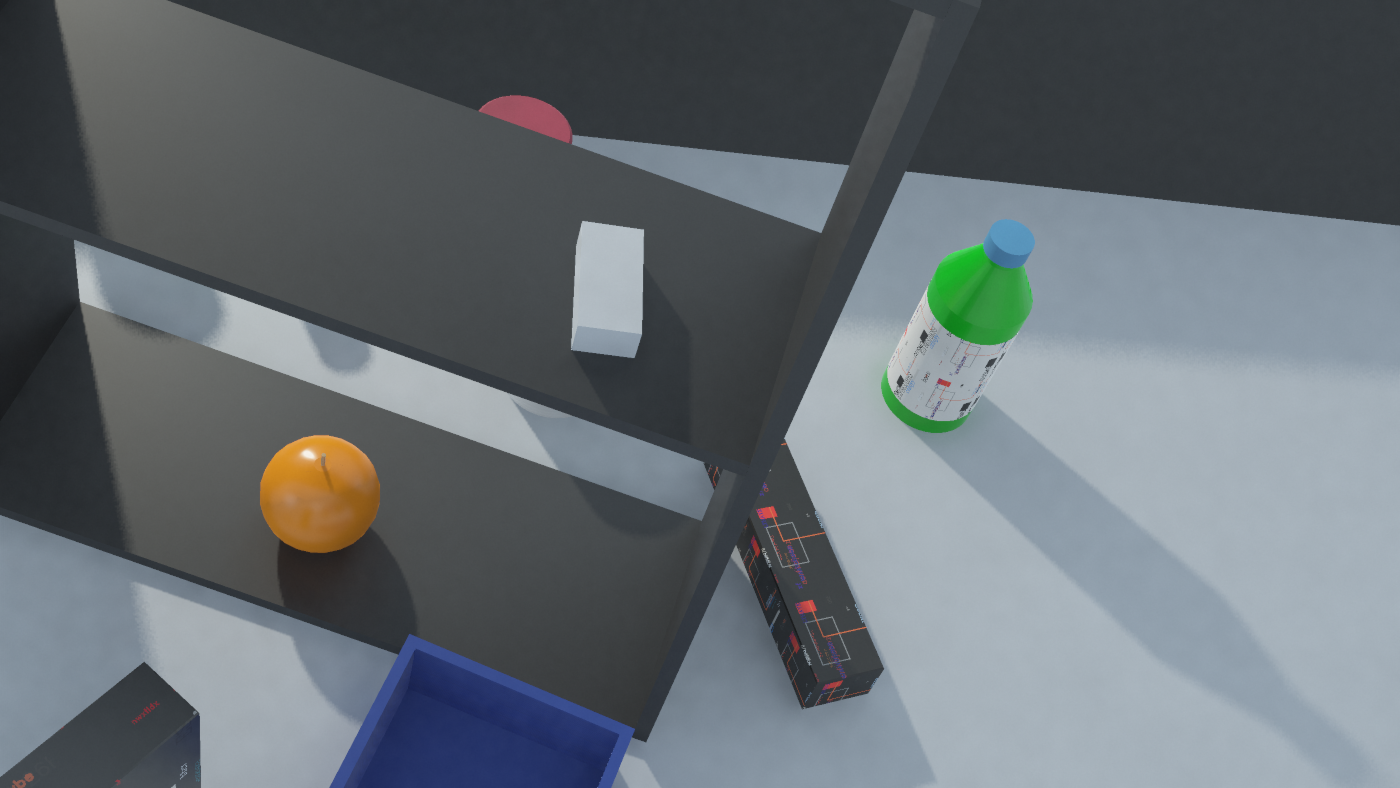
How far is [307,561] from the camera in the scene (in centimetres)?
106.0

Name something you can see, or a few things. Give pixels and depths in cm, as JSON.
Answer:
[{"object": "block", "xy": [608, 290], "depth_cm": 83.4}]

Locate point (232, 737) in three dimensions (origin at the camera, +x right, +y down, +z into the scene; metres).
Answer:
(-0.265, 0.195, 0.996)

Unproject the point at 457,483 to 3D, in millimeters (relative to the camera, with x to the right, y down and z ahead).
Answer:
(-154, 57, 1116)

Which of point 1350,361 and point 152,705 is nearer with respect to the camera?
point 152,705

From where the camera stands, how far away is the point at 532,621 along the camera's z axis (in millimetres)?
1070

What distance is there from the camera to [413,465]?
111.6 centimetres

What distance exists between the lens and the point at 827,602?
1093 mm

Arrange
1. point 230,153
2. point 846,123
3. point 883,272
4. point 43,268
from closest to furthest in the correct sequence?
point 230,153 < point 43,268 < point 883,272 < point 846,123

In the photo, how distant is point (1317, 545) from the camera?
1.253 metres

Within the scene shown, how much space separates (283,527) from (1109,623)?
0.543 metres

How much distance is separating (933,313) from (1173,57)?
426 millimetres

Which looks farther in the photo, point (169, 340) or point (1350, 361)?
point (1350, 361)

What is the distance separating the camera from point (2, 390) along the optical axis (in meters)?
1.057

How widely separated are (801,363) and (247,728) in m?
0.441

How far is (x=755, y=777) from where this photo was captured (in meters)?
1.052

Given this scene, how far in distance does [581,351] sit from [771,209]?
520 millimetres

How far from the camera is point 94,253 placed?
117.0 centimetres
